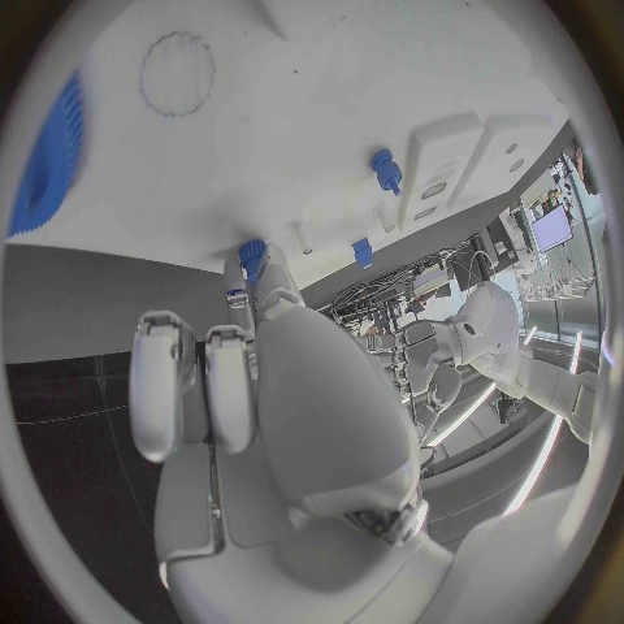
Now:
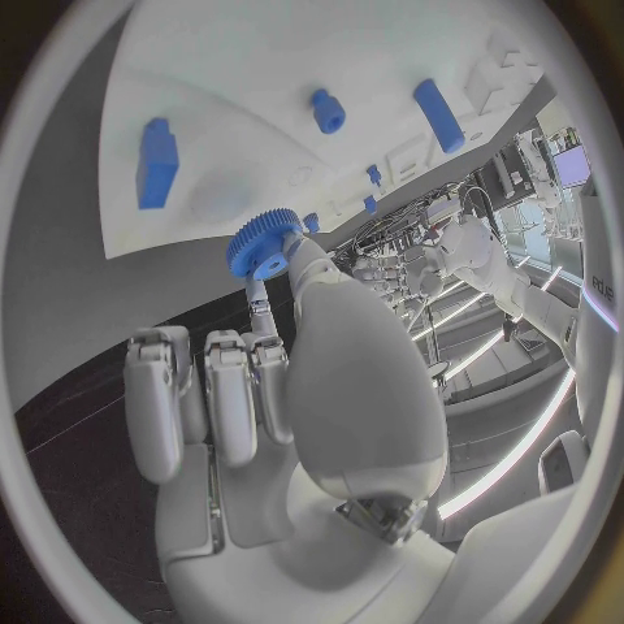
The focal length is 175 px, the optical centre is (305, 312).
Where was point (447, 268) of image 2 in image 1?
[464, 355]
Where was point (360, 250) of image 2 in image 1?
[338, 318]
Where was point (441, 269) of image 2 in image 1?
[456, 357]
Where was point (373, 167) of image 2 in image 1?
[386, 154]
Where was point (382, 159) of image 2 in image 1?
[405, 144]
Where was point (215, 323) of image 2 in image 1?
hidden
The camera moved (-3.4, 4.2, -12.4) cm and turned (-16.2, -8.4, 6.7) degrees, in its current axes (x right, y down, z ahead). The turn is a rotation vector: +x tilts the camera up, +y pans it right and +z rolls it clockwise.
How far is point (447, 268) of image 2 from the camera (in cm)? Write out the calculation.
Match in image 1: (464, 355)
Lens distortion: too large to triangulate
Depth by eye ≈ 28.6 cm
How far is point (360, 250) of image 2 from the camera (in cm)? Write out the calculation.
Match in image 1: (338, 318)
Lens distortion: too large to triangulate
Depth by eye ≈ 76.5 cm
